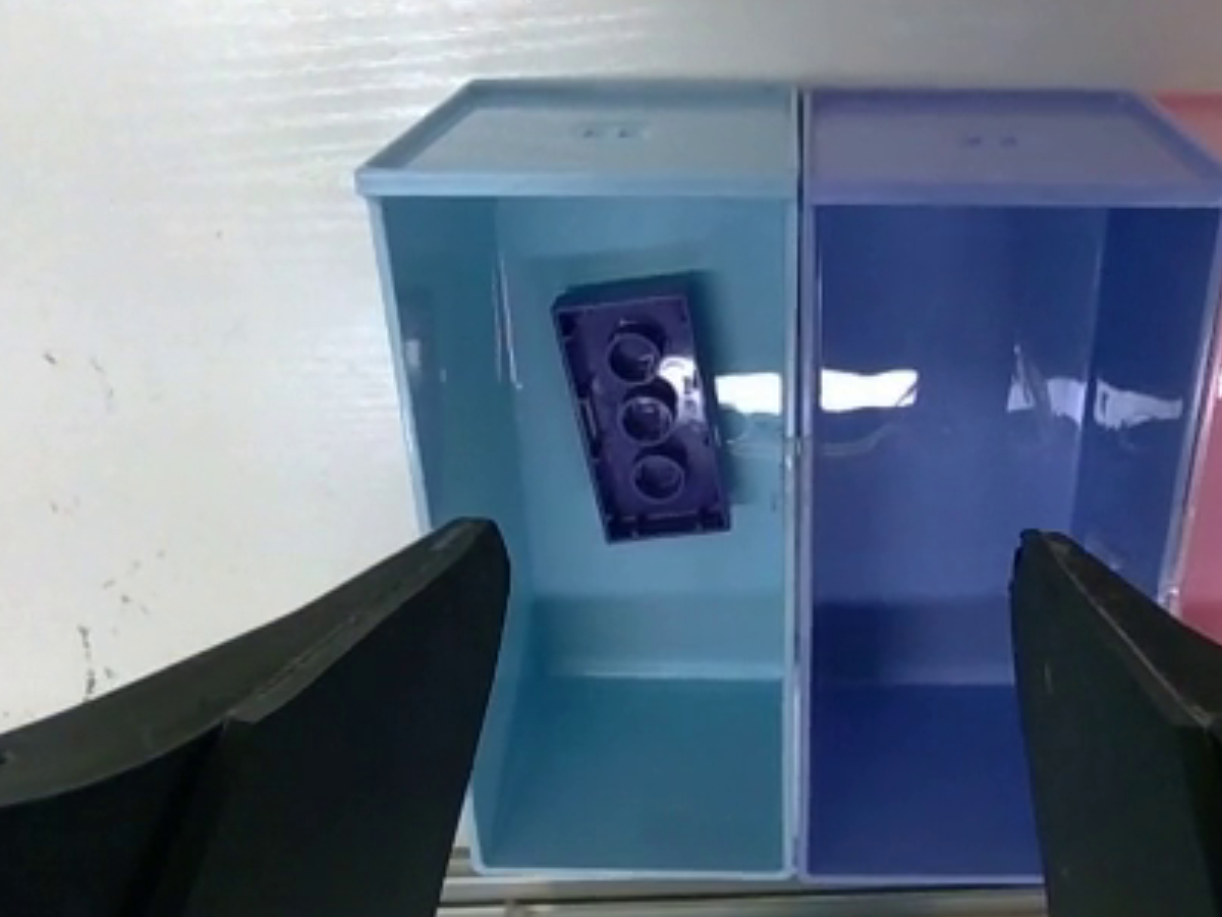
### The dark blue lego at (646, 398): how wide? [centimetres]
3.3cm or so.

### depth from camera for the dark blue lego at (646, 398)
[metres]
That's 0.283m.

